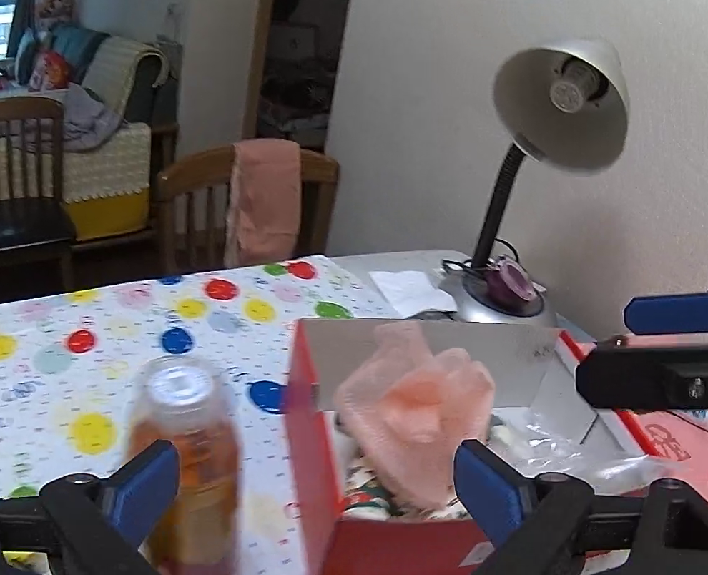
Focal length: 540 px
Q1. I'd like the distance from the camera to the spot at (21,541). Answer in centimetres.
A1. It's 7.2 centimetres away.

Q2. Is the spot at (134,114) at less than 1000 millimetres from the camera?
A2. No

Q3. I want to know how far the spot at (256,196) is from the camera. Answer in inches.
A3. I'd say 45.7 inches.

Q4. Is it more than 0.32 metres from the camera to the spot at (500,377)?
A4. Yes

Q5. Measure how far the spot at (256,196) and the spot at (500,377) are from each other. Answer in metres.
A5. About 0.781 metres, straight-line.

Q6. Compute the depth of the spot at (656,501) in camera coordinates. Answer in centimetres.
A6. It's roughly 7.9 centimetres from the lens.

